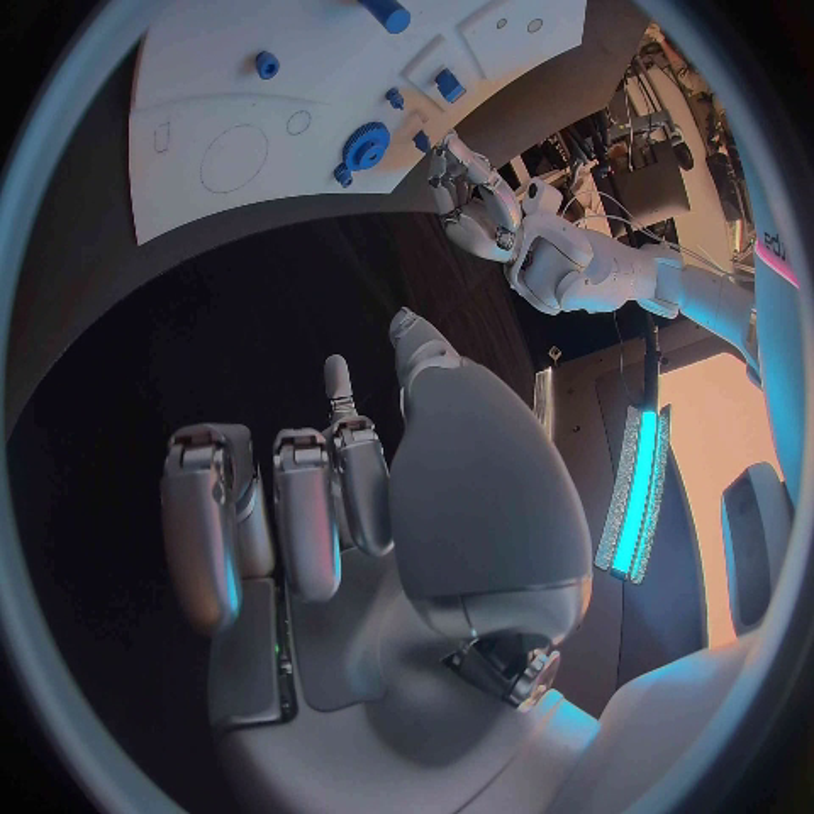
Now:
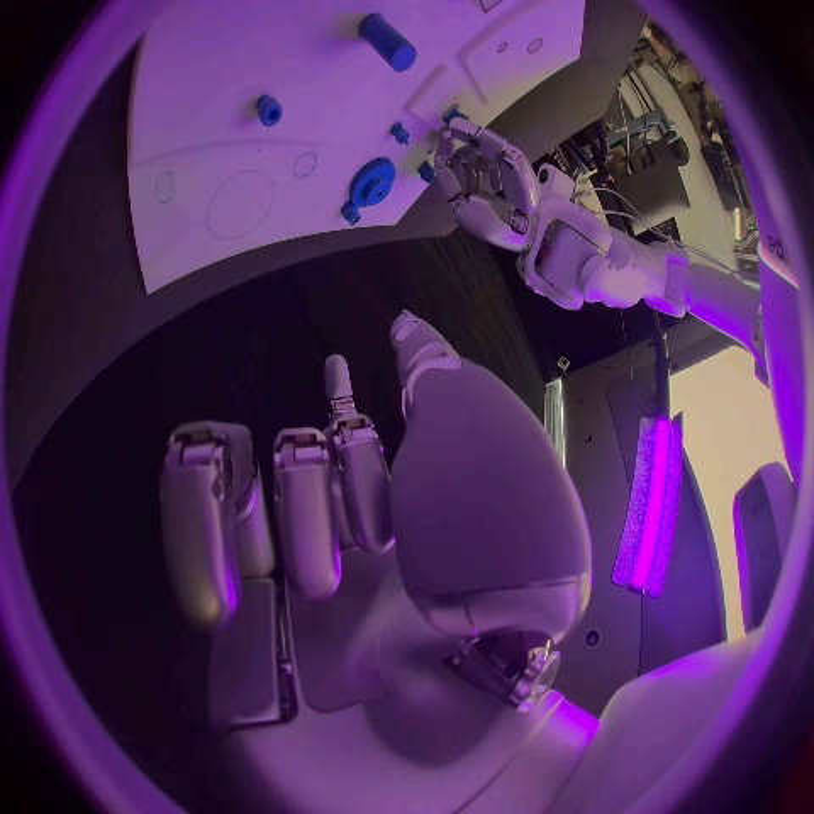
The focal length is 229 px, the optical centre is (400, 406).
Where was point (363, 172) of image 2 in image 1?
[357, 134]
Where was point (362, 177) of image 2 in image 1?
[355, 139]
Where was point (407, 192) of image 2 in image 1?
[401, 161]
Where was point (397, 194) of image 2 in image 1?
[391, 161]
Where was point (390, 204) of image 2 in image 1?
[384, 171]
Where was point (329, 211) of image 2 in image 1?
[322, 172]
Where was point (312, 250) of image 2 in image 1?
[304, 212]
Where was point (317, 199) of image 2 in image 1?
[310, 159]
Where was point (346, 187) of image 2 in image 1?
[340, 149]
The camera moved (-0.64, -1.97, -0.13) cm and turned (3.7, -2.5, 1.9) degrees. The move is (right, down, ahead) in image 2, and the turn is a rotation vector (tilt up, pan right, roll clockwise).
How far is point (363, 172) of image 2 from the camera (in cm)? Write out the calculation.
In image 1: (357, 134)
Lens distortion: too large to triangulate
Estimated depth ≈ 19.9 cm
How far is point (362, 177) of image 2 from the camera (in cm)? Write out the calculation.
In image 1: (355, 139)
Lens distortion: too large to triangulate
Estimated depth ≈ 20.1 cm
